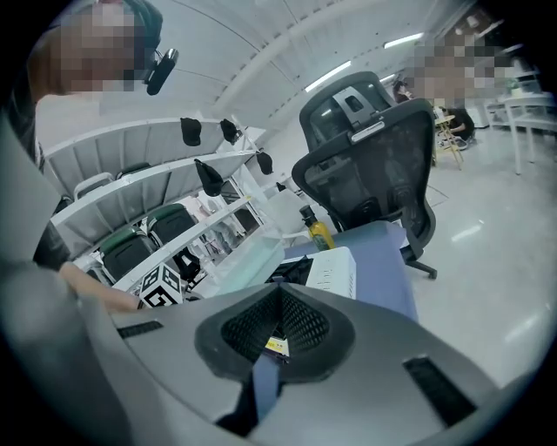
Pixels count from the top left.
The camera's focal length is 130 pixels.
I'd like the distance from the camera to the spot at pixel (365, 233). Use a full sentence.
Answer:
Relative to the camera, the spot at pixel (365, 233) sits at a depth of 16.0 inches.
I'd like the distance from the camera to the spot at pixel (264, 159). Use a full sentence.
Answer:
Relative to the camera, the spot at pixel (264, 159) sits at a depth of 53.2 inches.
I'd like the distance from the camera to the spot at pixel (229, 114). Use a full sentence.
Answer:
Relative to the camera, the spot at pixel (229, 114) sits at a depth of 82.7 inches.
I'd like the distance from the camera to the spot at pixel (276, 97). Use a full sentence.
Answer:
Relative to the camera, the spot at pixel (276, 97) sits at a depth of 98.1 inches.
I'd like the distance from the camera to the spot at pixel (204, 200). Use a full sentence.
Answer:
Relative to the camera, the spot at pixel (204, 200) sits at a depth of 139.8 inches.
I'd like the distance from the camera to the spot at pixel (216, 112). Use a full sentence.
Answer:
Relative to the camera, the spot at pixel (216, 112) sits at a depth of 71.9 inches.
